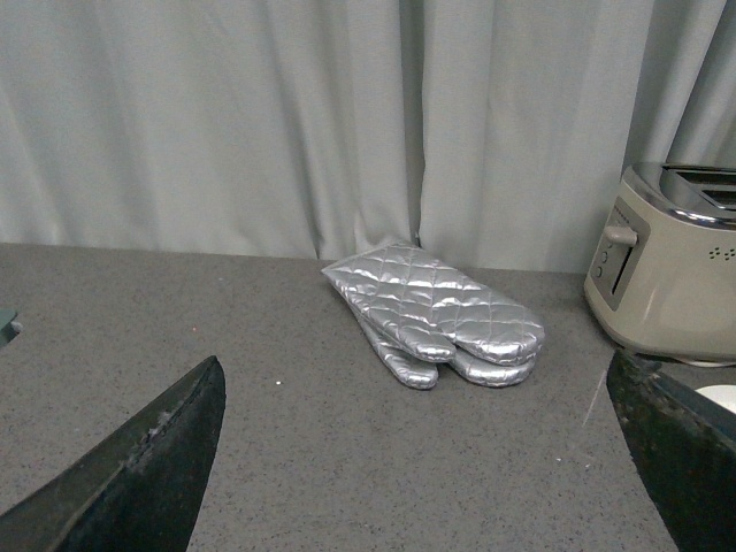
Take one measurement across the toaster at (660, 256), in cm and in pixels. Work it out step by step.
True span: about 22.4 cm
Endpoints: (660, 165), (660, 354)
Apparent span = 354 - 165 = 189 px
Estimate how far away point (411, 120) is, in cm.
59.6
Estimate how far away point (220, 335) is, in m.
0.552
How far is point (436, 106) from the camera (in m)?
0.553
